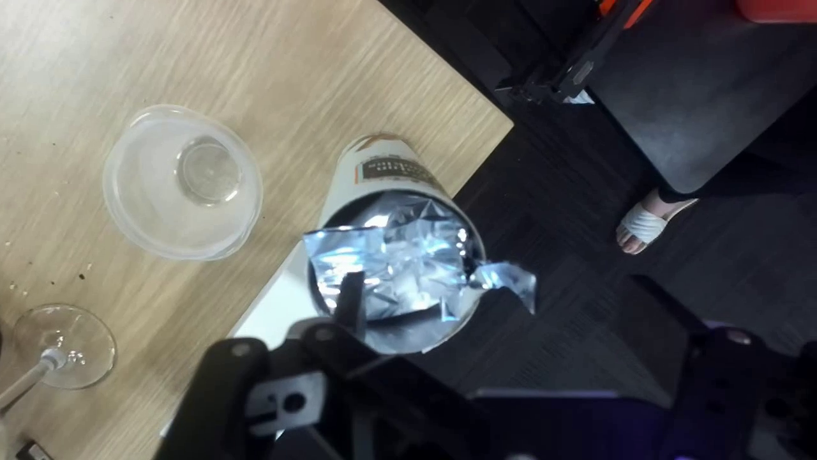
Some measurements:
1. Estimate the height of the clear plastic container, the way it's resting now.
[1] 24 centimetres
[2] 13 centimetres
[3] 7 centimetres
3
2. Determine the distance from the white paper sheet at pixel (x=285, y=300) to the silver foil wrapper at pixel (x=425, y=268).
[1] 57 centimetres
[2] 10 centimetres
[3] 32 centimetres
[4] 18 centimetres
4
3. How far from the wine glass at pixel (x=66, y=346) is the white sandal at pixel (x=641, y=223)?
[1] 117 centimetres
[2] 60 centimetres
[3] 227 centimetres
1
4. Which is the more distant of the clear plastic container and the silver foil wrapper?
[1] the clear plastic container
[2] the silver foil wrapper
1
